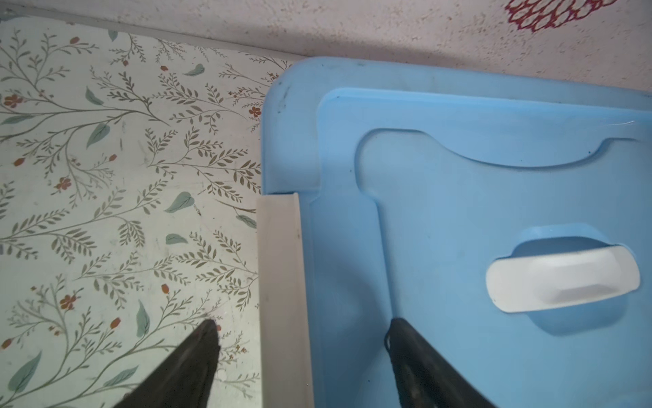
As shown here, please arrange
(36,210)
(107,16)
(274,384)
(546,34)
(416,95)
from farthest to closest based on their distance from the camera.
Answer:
(546,34) > (107,16) > (36,210) > (416,95) > (274,384)

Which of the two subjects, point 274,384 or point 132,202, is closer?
point 274,384

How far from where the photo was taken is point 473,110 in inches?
5.41

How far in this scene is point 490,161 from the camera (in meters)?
0.132

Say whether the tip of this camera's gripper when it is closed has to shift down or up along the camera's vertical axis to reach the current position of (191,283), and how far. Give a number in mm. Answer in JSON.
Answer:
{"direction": "down", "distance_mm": 31}

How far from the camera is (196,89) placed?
0.299 meters

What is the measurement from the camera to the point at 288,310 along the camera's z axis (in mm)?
91

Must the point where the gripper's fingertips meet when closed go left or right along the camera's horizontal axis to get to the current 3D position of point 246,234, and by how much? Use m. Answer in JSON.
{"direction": "left", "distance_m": 0.070}

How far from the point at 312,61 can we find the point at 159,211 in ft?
0.760

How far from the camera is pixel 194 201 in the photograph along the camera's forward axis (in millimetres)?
266

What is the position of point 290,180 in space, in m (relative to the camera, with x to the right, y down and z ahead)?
(-0.007, -0.009, 0.101)

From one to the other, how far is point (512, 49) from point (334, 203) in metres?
0.481

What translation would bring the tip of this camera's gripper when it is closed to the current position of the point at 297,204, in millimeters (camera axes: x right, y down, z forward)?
(-4, -50, 6)

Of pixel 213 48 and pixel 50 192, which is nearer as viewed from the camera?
pixel 50 192

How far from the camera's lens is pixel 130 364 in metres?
0.221

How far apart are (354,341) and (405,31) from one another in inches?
15.92

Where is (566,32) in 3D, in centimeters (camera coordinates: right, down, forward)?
(39.7, -24.2, 34.9)

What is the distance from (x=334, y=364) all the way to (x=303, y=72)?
0.405 ft

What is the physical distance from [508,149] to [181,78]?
0.349 m

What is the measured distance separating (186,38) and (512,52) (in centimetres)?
51.2

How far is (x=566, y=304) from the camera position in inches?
4.49

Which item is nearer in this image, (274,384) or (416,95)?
(274,384)

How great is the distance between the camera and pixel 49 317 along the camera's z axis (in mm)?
217

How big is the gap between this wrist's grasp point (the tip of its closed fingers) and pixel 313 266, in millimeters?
26

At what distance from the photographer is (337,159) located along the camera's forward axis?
4.34 inches

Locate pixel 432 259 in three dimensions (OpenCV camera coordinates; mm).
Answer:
(61, 26, 109)

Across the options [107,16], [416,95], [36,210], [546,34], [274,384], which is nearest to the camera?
[274,384]
